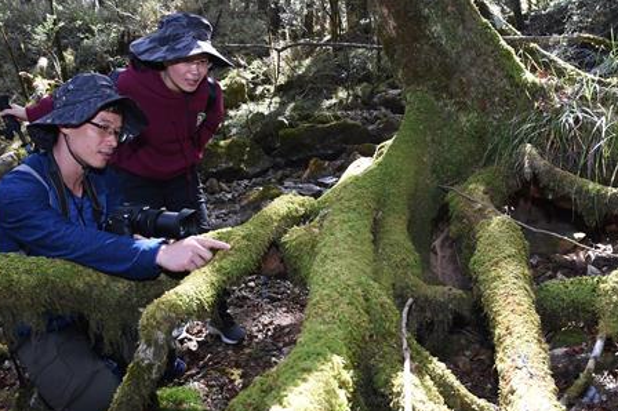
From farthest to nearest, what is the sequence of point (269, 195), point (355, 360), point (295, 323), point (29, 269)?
point (269, 195)
point (295, 323)
point (29, 269)
point (355, 360)

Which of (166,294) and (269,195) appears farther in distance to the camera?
(269,195)

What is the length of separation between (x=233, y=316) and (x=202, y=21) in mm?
2714

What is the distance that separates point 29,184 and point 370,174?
7.49ft

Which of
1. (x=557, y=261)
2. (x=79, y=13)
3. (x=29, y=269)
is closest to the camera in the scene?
(x=29, y=269)

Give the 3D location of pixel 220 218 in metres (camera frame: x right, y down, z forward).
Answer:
(-1.27, 0.19, 7.89)

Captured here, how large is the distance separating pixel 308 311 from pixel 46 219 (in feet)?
5.29

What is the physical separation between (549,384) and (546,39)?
17.7 feet

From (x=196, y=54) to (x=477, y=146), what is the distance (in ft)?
7.70

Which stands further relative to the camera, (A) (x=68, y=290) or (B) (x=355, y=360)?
(A) (x=68, y=290)

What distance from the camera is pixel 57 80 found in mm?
13633

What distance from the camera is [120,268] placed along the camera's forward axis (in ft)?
10.00

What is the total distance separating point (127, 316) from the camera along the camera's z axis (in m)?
3.13

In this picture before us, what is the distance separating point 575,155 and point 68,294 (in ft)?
11.9

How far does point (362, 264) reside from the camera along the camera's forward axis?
3005 millimetres

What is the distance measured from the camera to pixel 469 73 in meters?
4.66

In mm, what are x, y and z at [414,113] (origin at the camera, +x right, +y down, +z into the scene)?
(878, -762, 4699)

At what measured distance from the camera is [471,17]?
4.72 metres

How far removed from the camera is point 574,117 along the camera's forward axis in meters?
4.30

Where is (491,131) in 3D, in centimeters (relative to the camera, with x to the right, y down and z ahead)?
(147, -59, 454)

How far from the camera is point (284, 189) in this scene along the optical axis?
783 centimetres

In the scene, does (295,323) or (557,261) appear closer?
(557,261)

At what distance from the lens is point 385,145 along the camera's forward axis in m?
4.86
